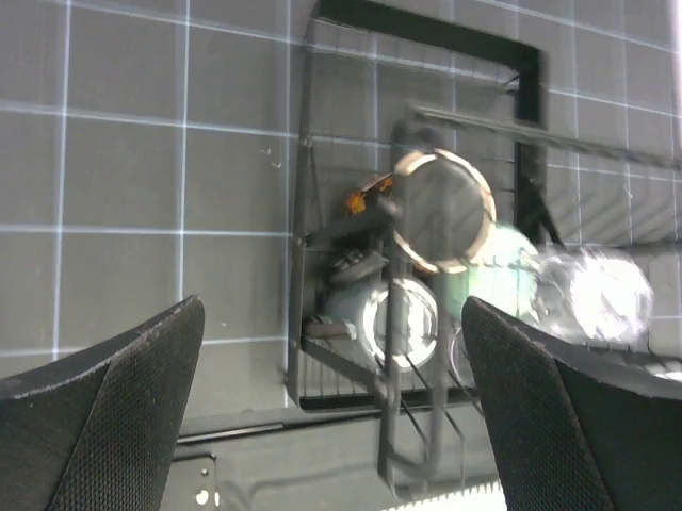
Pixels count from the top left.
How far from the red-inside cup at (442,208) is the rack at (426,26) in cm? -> about 23.9 centimetres
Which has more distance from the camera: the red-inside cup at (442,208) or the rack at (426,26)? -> the rack
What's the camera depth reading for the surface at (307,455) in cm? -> about 43.3 centimetres
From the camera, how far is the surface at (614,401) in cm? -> about 6.9 centimetres
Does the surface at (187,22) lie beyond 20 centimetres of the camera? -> yes
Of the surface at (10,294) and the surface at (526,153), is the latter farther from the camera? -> yes
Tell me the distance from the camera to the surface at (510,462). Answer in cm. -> about 11.1 centimetres
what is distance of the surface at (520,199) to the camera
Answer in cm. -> about 50.5 centimetres
